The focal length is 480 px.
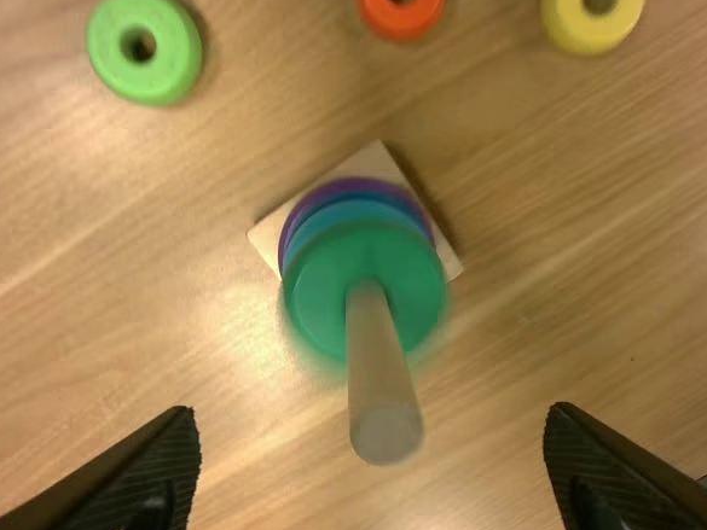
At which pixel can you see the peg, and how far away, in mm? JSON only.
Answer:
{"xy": [377, 373], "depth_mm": 101}

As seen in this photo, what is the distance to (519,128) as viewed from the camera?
0.25m

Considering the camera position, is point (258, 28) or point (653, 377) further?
point (653, 377)

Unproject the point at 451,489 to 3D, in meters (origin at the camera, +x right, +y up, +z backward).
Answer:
(0.064, -0.146, -0.306)

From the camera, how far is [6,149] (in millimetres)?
251

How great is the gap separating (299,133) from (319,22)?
56 mm

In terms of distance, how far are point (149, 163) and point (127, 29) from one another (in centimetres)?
6.5

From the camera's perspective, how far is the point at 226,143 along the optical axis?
0.828 feet

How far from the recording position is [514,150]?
0.841 feet

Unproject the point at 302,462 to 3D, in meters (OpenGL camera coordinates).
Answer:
(-0.032, -0.125, -0.298)

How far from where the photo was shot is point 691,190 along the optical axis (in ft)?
0.86

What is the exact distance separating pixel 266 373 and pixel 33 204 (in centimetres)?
15.8

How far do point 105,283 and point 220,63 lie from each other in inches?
5.41

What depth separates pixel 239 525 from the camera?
30.8cm

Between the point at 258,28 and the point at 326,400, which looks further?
the point at 326,400

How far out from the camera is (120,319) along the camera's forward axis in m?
0.27

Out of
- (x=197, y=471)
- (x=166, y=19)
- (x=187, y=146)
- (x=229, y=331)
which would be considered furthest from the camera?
(x=229, y=331)

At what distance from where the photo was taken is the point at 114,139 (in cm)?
25.1
